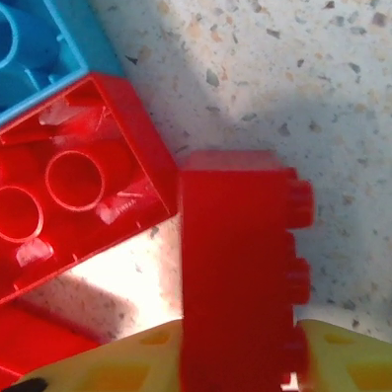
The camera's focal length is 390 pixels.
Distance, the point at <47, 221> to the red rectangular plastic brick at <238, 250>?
Around 4.2cm
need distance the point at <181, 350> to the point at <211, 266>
Around 1.8cm
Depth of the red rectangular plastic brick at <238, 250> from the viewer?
Around 7.1cm
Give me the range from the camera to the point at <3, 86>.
Around 9.3cm
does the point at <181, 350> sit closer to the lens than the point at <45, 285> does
Yes
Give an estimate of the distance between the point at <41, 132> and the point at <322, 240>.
Around 7.1cm
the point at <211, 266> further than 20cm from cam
No
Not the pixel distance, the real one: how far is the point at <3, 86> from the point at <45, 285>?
Around 5.5cm
